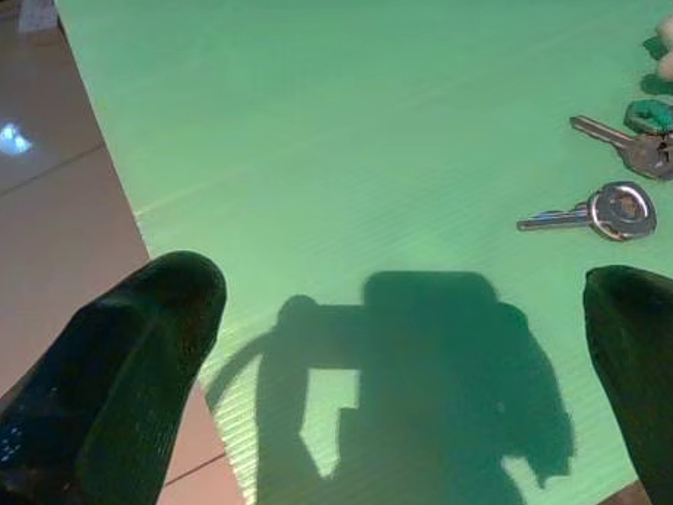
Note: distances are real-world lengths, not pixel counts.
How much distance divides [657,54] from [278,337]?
0.204 m

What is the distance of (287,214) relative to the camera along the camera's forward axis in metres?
0.239

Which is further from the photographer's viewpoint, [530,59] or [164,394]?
[530,59]

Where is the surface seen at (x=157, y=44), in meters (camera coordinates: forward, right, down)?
(0.285, -0.087, -0.101)

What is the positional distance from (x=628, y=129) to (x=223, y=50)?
0.185m

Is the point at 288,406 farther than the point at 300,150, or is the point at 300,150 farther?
the point at 300,150

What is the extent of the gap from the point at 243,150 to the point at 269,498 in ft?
0.454

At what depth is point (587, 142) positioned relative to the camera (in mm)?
239

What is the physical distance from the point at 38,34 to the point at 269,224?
100.2cm

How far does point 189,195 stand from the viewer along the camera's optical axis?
24.6 centimetres

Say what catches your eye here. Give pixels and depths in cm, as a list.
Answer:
- keys [648,152]: 23.2 cm

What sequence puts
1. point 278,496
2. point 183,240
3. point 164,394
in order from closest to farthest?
point 164,394, point 278,496, point 183,240

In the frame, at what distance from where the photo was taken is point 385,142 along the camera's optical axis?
0.249 meters

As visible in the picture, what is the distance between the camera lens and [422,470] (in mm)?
197

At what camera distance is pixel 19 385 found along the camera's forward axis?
0.067 metres

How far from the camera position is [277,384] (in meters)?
0.211

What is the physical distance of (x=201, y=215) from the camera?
241 mm

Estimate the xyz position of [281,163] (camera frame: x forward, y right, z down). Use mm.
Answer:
(249, -23, -37)
